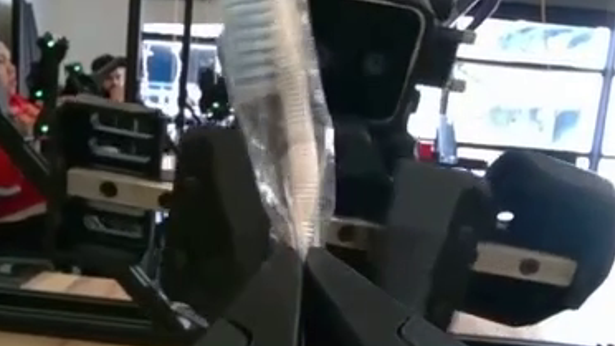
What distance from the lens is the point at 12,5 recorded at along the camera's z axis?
3456mm

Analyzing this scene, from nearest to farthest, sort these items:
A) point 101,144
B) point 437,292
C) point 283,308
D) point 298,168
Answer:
1. point 283,308
2. point 298,168
3. point 437,292
4. point 101,144

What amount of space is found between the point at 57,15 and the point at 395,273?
3909 mm

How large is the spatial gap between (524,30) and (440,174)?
15.771 ft

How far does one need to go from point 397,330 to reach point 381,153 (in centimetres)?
12.0

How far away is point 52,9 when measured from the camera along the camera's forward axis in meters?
3.48

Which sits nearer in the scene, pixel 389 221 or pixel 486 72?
pixel 389 221

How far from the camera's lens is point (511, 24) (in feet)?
14.80

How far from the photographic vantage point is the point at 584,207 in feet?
0.58

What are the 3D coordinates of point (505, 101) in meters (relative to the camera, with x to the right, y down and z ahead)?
(1.610, -0.583, 4.571)

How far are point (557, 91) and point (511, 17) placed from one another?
71.0cm

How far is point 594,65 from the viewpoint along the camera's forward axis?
4.47 m

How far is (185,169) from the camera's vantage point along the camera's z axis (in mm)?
159

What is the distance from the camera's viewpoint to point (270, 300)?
79 mm

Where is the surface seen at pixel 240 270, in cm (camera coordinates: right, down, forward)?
(-1.9, 2.8, 15.1)

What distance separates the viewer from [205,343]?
6.5 cm

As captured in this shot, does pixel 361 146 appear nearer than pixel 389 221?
No
